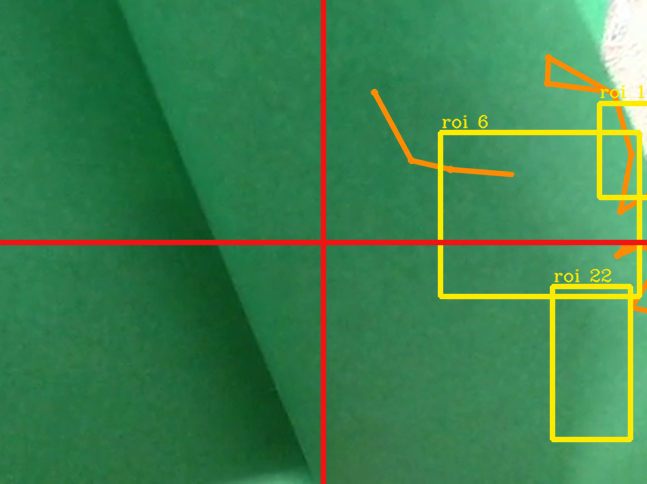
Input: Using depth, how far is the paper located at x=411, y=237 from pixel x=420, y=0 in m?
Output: roughly 0.022 m
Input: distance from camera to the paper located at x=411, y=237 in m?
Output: roughly 0.074 m
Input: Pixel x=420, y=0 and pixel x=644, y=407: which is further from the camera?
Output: pixel x=644, y=407
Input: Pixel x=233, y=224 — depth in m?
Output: roughly 0.070 m
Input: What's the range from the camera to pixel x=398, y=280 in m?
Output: roughly 0.075 m
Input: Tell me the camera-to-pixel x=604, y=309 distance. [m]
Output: roughly 0.083 m
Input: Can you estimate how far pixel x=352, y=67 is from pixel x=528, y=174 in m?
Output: roughly 0.022 m
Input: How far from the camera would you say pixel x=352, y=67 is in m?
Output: roughly 0.067 m
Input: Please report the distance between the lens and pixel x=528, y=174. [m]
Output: roughly 0.075 m
